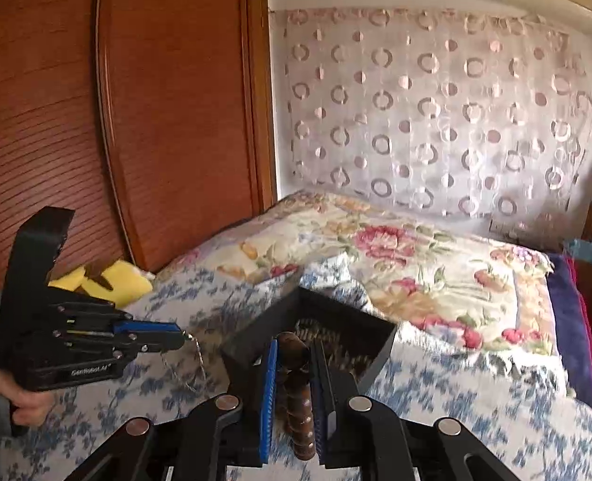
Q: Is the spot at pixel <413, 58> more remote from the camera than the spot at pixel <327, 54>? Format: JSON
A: {"value": false}
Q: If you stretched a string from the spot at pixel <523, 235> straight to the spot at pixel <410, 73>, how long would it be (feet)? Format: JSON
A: {"value_ft": 4.3}
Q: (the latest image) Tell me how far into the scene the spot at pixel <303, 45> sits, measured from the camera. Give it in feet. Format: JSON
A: {"value_ft": 6.1}
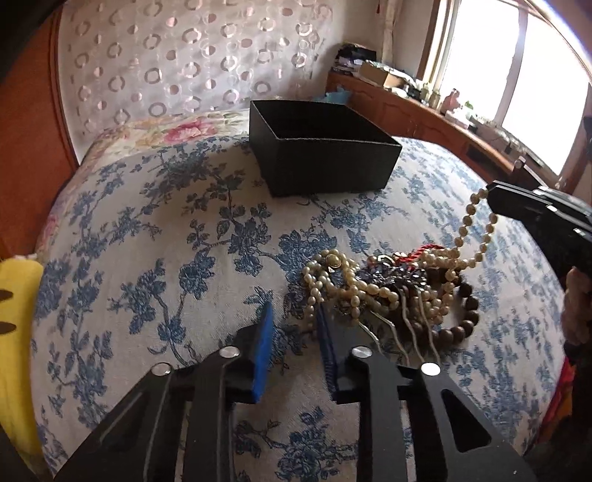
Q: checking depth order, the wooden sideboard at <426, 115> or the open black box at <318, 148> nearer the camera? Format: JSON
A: {"value": "open black box"}
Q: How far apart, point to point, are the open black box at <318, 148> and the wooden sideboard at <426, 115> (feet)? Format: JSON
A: {"value_ft": 4.8}
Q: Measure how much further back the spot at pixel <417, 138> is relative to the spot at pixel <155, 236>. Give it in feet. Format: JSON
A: {"value_ft": 3.5}
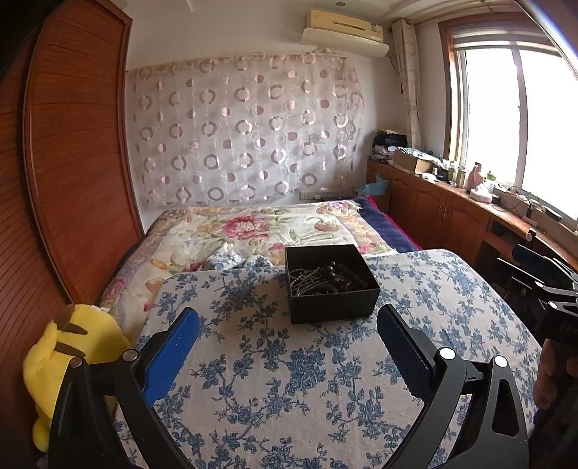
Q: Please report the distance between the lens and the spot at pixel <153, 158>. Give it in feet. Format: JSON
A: {"value_ft": 5.7}
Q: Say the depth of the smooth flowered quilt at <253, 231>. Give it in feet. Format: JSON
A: {"value_ft": 3.9}
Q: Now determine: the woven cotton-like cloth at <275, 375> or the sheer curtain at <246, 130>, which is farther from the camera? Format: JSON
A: {"value": "sheer curtain"}
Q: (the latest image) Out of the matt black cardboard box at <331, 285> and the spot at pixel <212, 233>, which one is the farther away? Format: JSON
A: {"value": "spot at pixel <212, 233>"}
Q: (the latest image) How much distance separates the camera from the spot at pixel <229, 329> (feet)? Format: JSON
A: {"value_ft": 1.0}
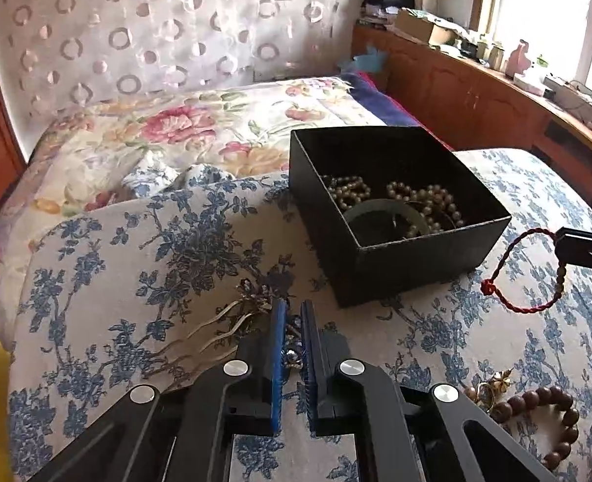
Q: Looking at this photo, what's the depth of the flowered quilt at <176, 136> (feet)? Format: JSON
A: {"value_ft": 2.9}
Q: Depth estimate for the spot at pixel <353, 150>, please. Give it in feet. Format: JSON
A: {"value_ft": 0.8}
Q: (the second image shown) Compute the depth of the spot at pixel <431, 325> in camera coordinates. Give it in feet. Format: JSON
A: {"value_ft": 0.4}
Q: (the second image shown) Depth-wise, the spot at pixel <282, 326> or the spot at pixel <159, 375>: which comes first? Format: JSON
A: {"value": "spot at pixel <159, 375>"}
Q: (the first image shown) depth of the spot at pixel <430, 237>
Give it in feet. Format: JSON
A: {"value_ft": 3.8}
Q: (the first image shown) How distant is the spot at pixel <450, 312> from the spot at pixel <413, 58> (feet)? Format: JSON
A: {"value_ft": 5.5}
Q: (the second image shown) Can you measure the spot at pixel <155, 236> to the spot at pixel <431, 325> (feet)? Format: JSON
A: {"value_ft": 0.7}
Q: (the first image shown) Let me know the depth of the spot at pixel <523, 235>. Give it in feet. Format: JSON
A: {"value_ft": 5.0}
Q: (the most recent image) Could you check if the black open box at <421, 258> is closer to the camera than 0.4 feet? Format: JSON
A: {"value": false}
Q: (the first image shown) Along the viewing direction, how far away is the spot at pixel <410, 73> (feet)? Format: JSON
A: {"value_ft": 5.2}
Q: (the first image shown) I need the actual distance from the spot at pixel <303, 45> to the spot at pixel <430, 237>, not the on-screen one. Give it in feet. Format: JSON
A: {"value_ft": 5.6}
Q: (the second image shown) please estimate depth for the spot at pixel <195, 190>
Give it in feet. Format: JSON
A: {"value_ft": 0.6}
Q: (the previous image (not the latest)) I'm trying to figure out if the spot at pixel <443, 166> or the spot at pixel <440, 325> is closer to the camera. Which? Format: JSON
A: {"value": "spot at pixel <440, 325>"}
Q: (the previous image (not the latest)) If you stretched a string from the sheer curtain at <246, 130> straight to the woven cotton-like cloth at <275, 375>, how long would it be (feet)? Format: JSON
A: {"value_ft": 6.7}
